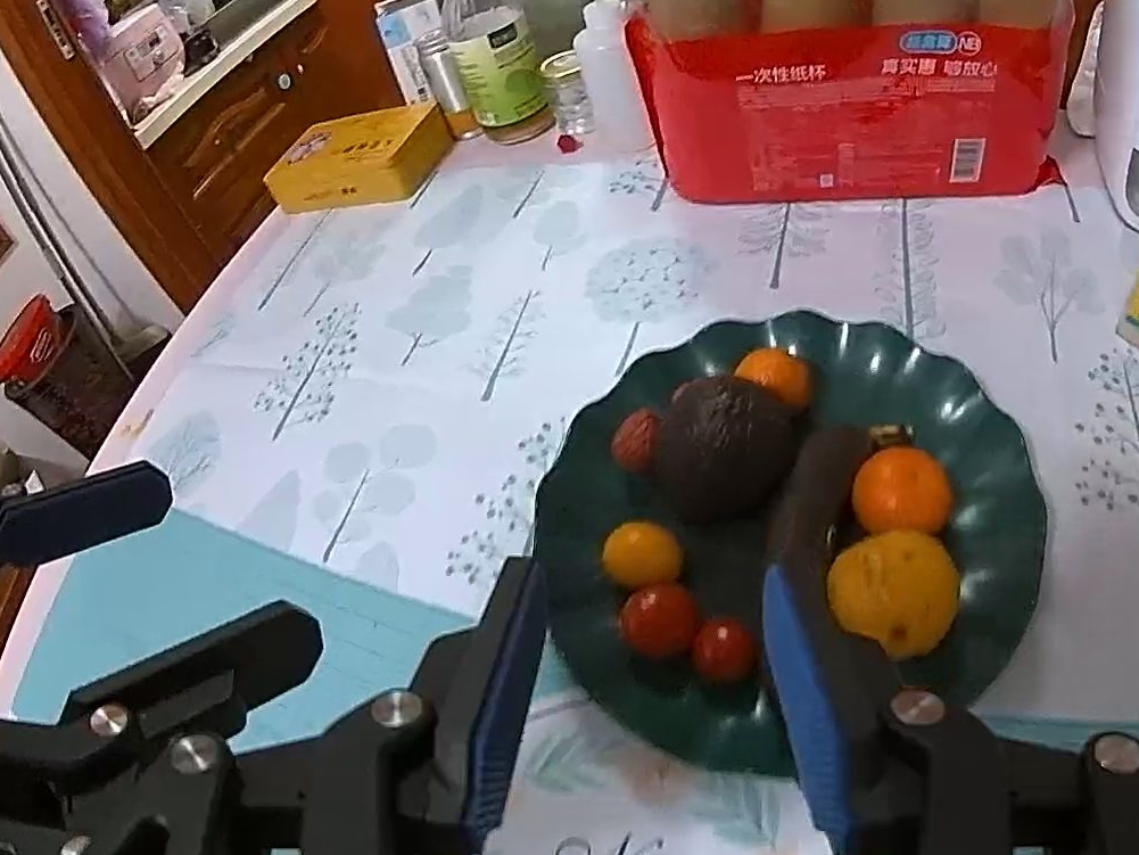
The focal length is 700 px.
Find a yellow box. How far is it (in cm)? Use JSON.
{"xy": [363, 157], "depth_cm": 56.7}
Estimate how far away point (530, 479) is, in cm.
37.4
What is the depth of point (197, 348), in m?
0.528
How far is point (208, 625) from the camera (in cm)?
35.0
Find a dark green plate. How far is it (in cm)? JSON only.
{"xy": [875, 378], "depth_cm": 35.1}
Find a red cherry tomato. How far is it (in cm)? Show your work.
Position in the image: (660, 619)
Edge pixels: (619, 621), (699, 621)
Span in pixels = 699 − 619 = 80 px
Actual span ≈ 3.4 cm
Distance = focal length × actual span / span in pixels = 700 × 3.4 / 80 = 29.8 cm
